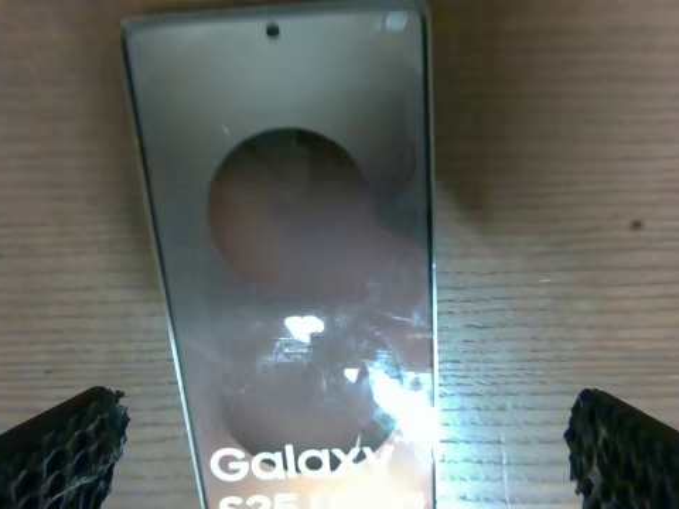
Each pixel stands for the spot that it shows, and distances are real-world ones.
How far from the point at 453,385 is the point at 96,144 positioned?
0.13 meters

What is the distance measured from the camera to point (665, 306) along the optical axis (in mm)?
143

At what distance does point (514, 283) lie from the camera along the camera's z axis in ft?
0.46

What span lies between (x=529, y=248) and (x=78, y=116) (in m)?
0.14

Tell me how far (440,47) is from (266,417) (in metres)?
0.12

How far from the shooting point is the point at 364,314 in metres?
0.13

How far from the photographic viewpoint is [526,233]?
13.7 cm

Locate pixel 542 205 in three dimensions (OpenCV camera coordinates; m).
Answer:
(0.060, -0.015, 0.135)

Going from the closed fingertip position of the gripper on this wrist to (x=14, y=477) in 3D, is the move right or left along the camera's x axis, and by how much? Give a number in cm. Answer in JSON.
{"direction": "left", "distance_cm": 4.8}

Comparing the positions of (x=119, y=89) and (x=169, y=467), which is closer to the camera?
(x=119, y=89)

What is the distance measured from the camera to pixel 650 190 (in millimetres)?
134

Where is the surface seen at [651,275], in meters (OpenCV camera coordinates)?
(0.098, 0.006, 0.140)

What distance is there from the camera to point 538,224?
0.14m

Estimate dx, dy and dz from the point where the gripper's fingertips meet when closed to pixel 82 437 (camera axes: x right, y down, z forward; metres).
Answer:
(-0.046, -0.002, -0.014)

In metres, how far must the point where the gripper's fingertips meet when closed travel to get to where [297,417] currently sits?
0.05

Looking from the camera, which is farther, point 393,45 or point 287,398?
point 287,398

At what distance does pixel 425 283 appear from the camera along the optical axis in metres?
0.13

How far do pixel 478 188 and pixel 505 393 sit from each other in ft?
0.23

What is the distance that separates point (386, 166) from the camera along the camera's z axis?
123 millimetres

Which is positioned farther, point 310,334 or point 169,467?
point 169,467

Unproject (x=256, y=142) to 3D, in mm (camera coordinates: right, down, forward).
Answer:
(-22, -30, 122)

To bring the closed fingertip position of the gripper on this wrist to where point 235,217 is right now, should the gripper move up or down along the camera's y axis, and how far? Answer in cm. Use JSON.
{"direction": "up", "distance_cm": 4.4}

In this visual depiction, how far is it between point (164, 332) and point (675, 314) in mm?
162

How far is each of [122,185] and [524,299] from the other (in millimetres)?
125

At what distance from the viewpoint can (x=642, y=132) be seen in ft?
0.43
